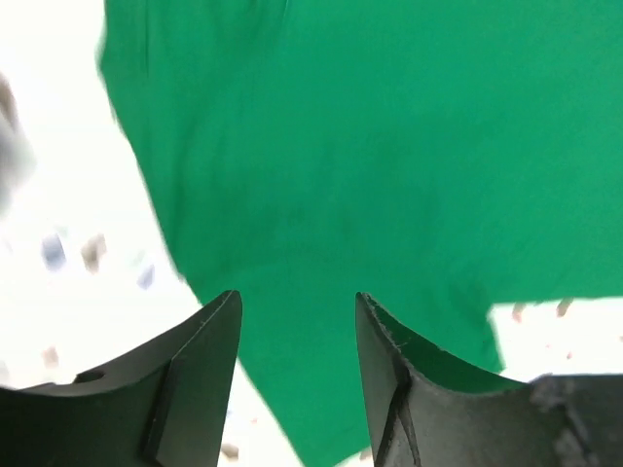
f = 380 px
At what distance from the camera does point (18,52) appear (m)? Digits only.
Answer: 0.199
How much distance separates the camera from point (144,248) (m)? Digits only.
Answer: 0.230
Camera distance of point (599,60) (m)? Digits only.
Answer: 0.258
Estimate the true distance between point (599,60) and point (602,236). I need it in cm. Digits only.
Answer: 12.5
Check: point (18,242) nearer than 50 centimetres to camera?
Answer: yes
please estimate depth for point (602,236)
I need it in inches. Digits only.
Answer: 11.1
